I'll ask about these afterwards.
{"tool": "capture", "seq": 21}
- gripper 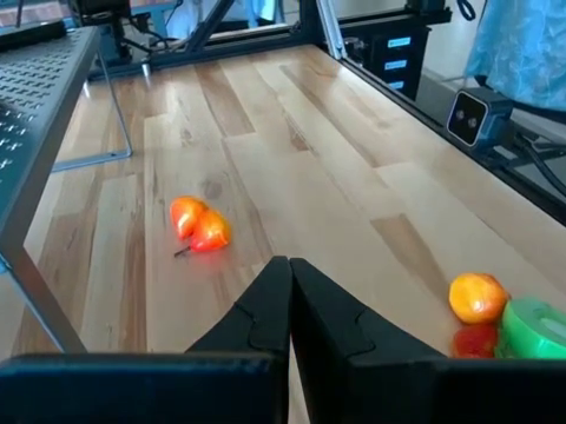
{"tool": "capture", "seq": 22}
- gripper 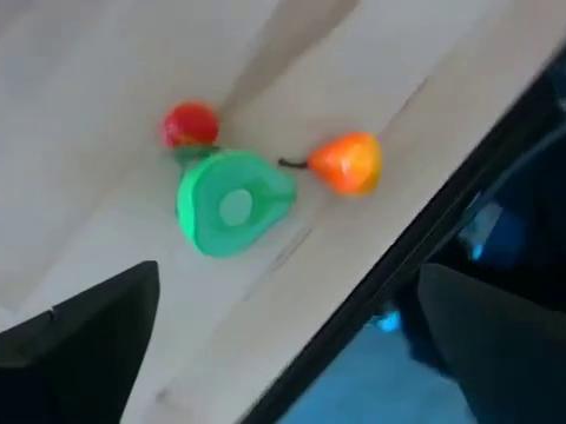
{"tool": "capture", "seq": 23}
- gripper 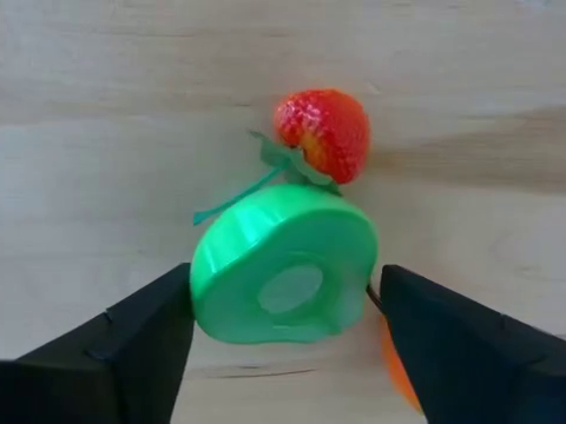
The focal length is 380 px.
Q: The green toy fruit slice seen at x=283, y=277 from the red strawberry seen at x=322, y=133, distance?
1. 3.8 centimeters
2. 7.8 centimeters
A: 1
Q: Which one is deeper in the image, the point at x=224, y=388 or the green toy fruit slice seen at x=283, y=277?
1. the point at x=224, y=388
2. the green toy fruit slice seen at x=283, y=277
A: 1
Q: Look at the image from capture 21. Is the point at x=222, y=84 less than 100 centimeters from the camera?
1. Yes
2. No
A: 1
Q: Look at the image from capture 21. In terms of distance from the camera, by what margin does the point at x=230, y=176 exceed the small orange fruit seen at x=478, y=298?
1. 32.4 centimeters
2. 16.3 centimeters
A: 2
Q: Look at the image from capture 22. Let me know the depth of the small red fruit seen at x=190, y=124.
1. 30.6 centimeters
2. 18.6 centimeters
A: 2
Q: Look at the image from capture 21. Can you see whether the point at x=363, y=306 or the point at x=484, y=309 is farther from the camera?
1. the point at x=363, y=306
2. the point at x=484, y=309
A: 2
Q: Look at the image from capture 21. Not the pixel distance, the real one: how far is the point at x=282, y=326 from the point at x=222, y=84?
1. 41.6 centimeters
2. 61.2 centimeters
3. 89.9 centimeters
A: 2
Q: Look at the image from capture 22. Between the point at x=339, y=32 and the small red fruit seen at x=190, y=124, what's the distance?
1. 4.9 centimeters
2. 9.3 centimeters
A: 2
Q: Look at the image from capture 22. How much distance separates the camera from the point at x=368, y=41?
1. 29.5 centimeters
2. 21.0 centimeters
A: 2
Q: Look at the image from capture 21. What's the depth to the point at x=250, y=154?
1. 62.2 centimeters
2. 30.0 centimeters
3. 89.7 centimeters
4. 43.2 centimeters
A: 4
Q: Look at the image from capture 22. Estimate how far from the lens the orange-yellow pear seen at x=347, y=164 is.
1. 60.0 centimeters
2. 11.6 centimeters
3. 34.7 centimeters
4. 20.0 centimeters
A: 4
